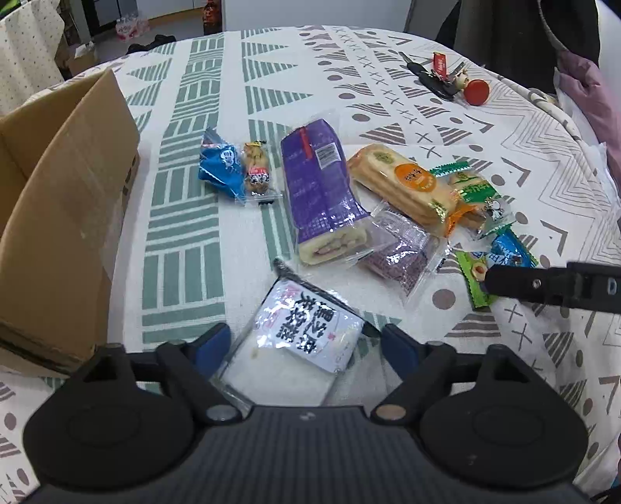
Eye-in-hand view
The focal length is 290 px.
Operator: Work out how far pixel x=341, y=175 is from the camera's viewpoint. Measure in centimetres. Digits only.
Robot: 17.6
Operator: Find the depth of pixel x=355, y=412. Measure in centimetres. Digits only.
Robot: 5.9
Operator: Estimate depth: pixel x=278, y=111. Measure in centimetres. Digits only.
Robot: 26.3
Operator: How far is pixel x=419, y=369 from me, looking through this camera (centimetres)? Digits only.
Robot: 7.9
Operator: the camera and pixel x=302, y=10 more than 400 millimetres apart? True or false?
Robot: True
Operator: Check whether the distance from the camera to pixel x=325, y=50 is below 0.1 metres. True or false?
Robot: False
